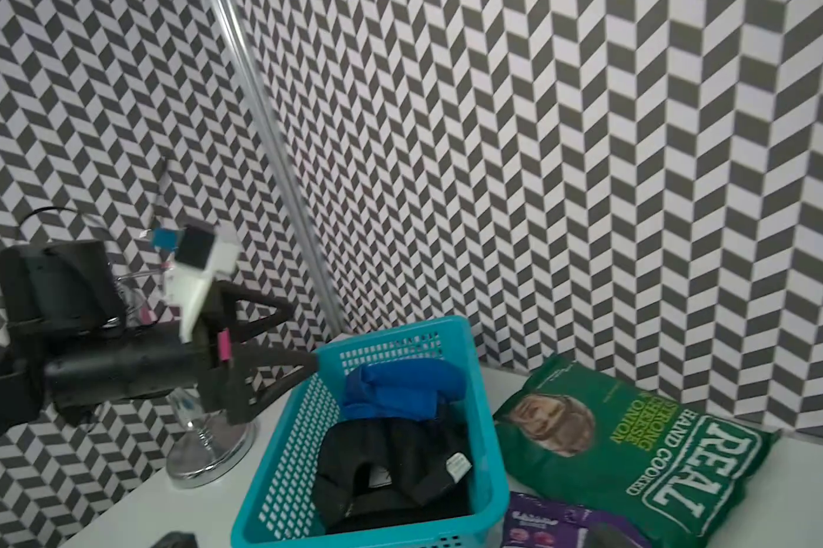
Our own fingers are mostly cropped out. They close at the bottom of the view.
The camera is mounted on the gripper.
Q: how far are the fingertips from the purple packet?
A: About 36.3cm.
